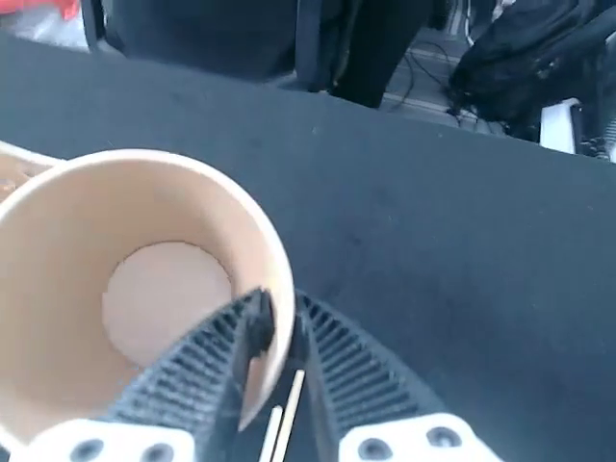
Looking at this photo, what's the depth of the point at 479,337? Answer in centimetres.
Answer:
Its depth is about 28.8 centimetres.
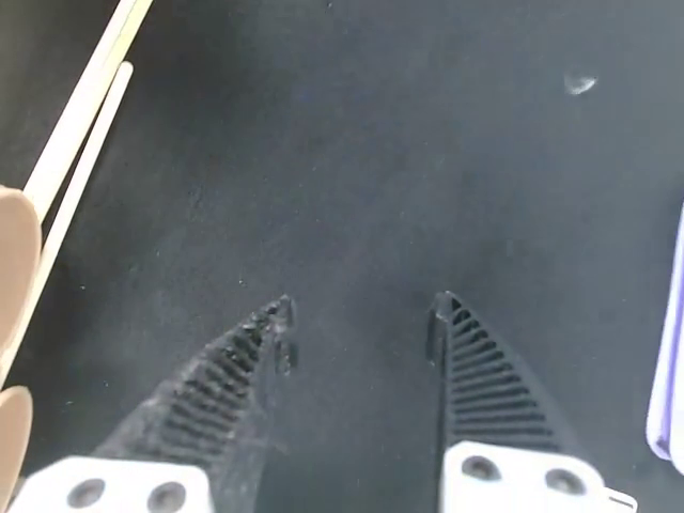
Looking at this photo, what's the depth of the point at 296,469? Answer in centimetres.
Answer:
Its depth is about 24.8 centimetres.
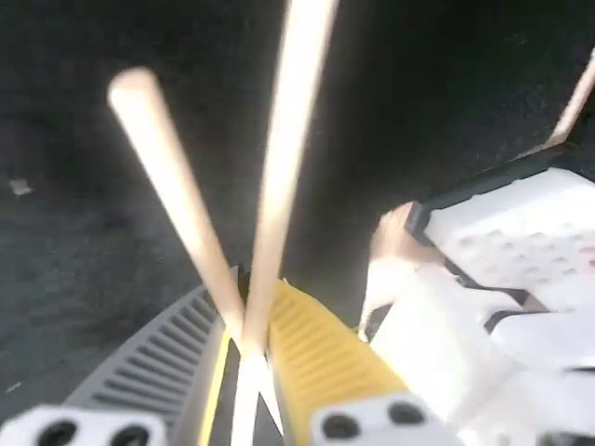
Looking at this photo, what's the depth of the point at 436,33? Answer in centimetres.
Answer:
Its depth is about 12.9 centimetres.
